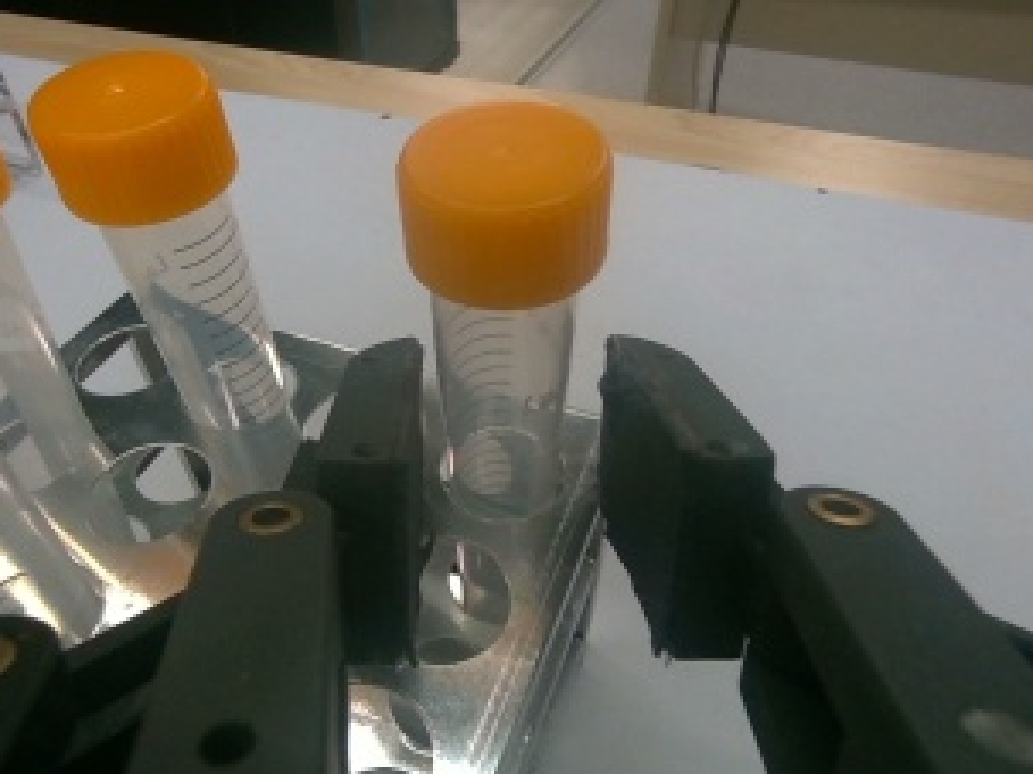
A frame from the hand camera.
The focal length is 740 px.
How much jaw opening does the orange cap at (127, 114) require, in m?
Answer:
0.020 m
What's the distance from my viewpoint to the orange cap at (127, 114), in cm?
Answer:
7.9 cm
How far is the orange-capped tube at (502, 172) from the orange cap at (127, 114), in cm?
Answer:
4.2 cm
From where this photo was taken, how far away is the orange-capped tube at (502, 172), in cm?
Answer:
6.8 cm
